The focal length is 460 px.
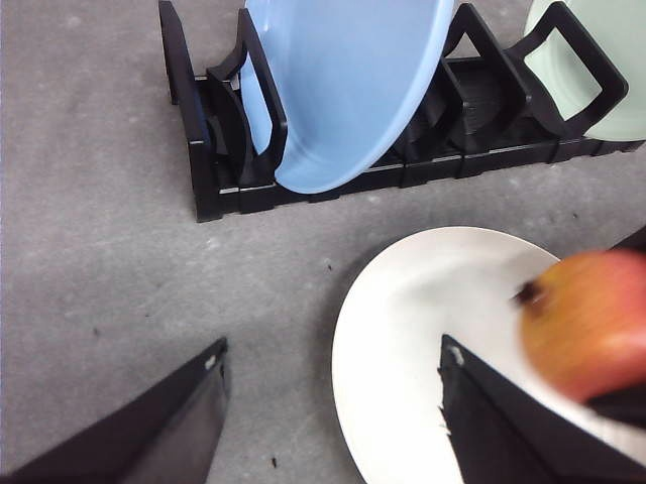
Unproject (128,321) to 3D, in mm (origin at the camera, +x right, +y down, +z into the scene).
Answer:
(-123, 47, 274)

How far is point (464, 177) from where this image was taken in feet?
1.251

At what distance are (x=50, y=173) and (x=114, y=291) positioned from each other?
9.9 centimetres

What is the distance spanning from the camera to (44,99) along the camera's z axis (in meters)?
0.337

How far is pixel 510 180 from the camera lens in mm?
389

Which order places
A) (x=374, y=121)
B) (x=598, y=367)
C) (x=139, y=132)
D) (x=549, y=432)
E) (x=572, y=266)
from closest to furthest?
(x=549, y=432), (x=598, y=367), (x=572, y=266), (x=374, y=121), (x=139, y=132)

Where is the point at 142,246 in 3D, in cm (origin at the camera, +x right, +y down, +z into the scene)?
(-12.5, 0.3, 29.8)

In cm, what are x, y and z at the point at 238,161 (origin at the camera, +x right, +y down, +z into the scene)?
(-6.7, -5.5, 31.4)

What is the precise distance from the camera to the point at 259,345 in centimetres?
28.2

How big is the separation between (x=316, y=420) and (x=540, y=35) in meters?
0.377

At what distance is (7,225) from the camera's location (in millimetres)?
287

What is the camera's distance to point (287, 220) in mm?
329

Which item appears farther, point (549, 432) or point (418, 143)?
point (418, 143)

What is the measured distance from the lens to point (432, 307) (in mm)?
312

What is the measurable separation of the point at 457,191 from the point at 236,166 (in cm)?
17.8

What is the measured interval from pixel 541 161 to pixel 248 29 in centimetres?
26.7

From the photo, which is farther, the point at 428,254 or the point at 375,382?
the point at 428,254

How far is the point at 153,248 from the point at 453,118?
221 millimetres

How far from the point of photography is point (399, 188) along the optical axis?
364 millimetres

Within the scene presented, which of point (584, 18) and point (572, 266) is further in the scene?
point (584, 18)

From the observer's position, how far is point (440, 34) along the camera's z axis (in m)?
0.212

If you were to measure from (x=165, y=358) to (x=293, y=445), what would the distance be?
0.089 m

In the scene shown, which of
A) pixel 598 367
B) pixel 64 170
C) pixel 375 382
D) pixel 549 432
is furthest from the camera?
pixel 64 170
